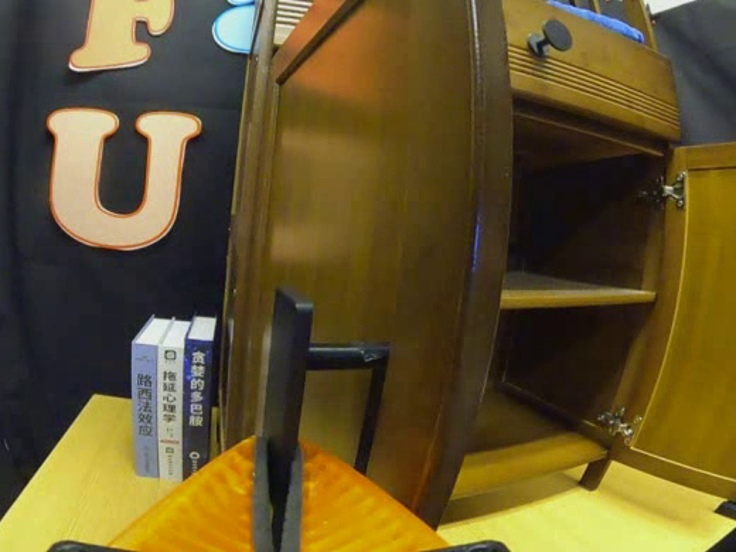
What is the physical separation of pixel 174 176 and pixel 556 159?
0.69 m

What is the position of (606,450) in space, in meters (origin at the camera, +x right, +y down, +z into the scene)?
(0.385, 0.316, 0.592)

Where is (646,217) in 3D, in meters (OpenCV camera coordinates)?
(0.411, -0.079, 0.567)

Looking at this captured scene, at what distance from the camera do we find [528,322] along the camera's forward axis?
2.776 feet

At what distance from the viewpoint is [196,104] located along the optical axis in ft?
2.51

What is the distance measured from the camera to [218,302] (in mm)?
855

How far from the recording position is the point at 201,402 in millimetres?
551

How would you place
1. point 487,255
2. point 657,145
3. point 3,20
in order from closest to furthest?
point 487,255 < point 657,145 < point 3,20

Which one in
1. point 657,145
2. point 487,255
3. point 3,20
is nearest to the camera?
point 487,255

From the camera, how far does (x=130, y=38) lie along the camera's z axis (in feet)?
2.31

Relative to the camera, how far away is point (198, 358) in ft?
1.77

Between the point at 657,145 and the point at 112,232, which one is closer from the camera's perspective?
the point at 657,145

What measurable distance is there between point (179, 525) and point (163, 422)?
0.54 metres

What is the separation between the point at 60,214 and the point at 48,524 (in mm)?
661

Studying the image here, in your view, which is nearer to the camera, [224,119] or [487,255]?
[487,255]

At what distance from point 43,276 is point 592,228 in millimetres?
1030

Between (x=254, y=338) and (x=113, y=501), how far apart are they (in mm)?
379

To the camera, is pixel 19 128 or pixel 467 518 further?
pixel 19 128

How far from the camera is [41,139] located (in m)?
0.69

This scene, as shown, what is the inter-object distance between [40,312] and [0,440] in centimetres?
39.0

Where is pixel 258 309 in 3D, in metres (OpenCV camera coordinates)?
(-0.087, 0.031, 0.355)

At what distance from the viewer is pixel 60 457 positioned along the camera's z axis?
51.6 cm

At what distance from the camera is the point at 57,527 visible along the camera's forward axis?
35.7 cm
